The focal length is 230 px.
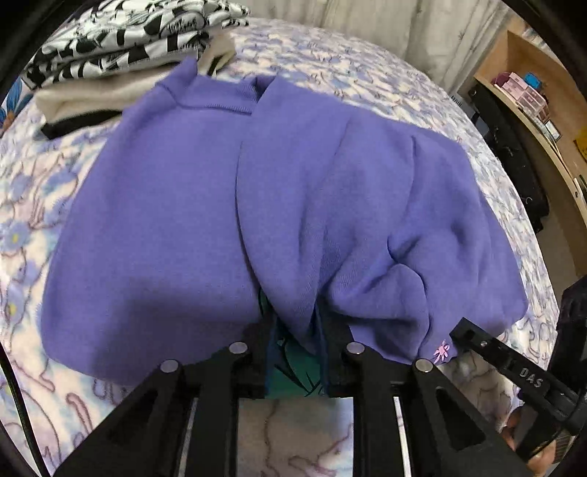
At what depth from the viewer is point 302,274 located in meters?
0.115

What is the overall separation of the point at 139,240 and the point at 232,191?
0.067 m

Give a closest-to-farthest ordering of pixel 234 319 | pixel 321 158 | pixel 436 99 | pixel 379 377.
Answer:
pixel 379 377 → pixel 234 319 → pixel 321 158 → pixel 436 99

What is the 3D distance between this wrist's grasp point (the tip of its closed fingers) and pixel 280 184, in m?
0.076

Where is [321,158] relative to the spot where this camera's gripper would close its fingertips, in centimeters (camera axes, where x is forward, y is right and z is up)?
(1.4, 2.0, 9.6)

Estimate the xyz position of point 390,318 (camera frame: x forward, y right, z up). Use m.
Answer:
(0.103, 0.049, -0.035)

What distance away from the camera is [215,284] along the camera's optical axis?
0.378 ft

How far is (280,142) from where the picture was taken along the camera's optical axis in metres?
0.150

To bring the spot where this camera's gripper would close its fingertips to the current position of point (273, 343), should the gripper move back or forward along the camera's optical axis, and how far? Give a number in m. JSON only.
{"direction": "back", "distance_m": 0.039}

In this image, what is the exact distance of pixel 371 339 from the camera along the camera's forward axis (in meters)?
0.118

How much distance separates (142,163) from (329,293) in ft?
0.516

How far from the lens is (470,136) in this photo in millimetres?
457

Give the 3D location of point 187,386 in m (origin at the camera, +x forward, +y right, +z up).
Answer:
(0.064, -0.038, -0.049)

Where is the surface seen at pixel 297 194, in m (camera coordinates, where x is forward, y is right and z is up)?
(0.134, 0.003, 0.033)

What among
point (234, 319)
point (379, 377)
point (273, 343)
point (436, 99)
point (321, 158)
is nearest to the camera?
point (379, 377)

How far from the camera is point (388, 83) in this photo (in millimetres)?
396

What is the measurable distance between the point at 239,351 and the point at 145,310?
0.063 meters

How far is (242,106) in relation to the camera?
0.570 feet

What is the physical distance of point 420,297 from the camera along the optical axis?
0.325ft

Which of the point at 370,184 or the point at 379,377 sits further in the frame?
the point at 370,184

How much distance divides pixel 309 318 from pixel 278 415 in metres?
0.059

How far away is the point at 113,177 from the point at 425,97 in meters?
0.723

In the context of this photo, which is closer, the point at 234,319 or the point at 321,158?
the point at 234,319

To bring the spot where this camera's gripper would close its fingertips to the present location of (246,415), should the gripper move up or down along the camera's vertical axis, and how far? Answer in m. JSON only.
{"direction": "down", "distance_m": 0.054}

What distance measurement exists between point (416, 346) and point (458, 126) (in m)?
0.686

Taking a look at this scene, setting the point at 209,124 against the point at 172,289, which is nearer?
the point at 172,289

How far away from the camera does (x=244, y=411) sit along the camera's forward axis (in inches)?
3.78
